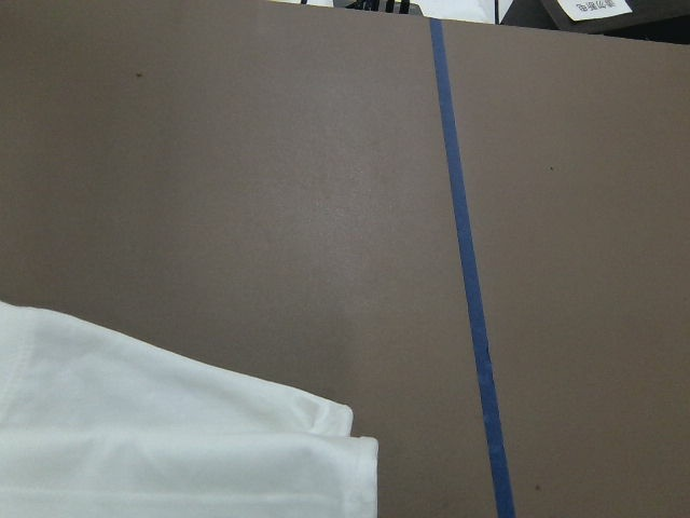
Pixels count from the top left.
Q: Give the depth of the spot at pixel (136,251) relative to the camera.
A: 0.285 m or so.
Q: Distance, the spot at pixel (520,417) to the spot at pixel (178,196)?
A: Best guess: 0.241 m.
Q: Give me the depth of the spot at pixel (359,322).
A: I'd say 0.293 m.
